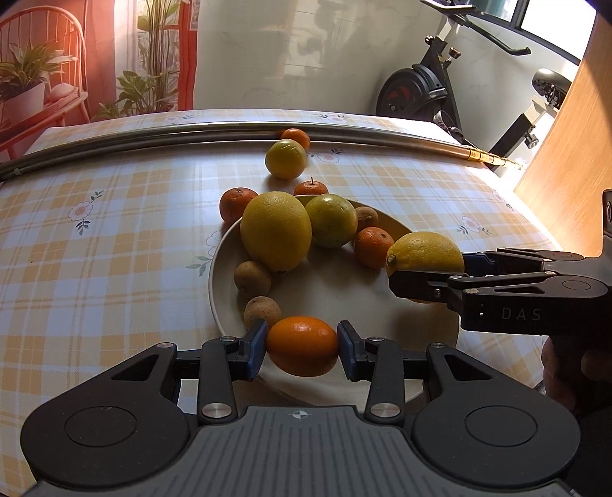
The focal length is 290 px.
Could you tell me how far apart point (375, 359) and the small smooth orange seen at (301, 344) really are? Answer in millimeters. 39 mm.
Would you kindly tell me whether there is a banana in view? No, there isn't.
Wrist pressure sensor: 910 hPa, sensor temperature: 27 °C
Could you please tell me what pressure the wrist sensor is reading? 910 hPa
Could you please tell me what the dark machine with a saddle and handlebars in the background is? It is an exercise bike.
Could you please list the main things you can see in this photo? I can see oranges, a lemon, other round fruits, small brown round items, a plate, a checked tablecloth, a metal pole, black grippers, a hand, an exercise bike and a picture of a chair and plants.
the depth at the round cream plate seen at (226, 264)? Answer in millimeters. 205 mm.
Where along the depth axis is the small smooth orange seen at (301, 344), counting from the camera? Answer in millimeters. 126 mm.
